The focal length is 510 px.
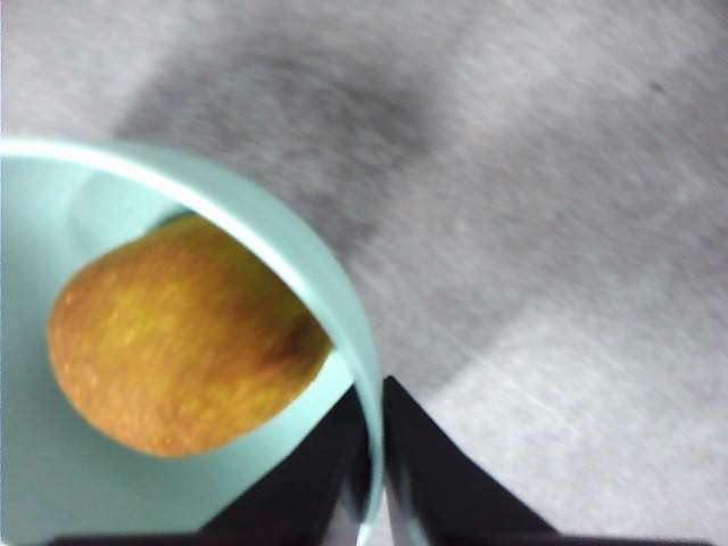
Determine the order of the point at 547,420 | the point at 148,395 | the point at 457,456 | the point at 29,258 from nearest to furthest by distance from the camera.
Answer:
the point at 457,456 < the point at 148,395 < the point at 29,258 < the point at 547,420

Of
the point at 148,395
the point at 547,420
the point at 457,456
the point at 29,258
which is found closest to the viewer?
the point at 457,456

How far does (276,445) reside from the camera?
152mm

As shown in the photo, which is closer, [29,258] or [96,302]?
[96,302]

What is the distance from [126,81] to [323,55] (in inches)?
2.11

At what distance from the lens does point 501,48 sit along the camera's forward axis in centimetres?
11.9

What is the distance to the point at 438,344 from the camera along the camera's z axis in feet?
0.50

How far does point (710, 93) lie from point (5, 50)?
17.7cm

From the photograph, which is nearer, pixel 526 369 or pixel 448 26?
pixel 448 26

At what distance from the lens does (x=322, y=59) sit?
0.13 metres

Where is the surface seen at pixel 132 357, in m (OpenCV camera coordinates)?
(-0.051, 0.018, 0.110)

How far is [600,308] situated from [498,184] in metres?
0.04

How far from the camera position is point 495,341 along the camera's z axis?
150mm

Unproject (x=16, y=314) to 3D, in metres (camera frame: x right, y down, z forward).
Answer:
(-0.095, 0.011, 0.137)

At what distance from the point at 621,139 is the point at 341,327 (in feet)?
0.27

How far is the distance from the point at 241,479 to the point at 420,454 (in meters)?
0.09

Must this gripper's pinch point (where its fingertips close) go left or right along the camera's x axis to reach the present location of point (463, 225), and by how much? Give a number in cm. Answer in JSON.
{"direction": "right", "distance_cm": 2.3}

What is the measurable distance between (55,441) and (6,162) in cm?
8.2

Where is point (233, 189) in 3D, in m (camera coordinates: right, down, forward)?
(-0.028, -0.016, 0.103)

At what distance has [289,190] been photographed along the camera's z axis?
0.14 metres

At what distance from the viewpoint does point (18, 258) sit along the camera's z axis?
0.13 m

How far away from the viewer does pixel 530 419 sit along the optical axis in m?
0.16

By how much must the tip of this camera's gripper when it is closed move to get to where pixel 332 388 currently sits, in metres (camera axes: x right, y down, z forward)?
(-0.013, 0.004, 0.025)

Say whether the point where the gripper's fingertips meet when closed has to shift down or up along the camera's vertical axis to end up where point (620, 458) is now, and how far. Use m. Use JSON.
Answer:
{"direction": "down", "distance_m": 0.028}

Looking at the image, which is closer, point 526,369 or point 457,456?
point 457,456

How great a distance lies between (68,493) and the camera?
143 mm

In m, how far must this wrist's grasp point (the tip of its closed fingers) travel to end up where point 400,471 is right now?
0.03
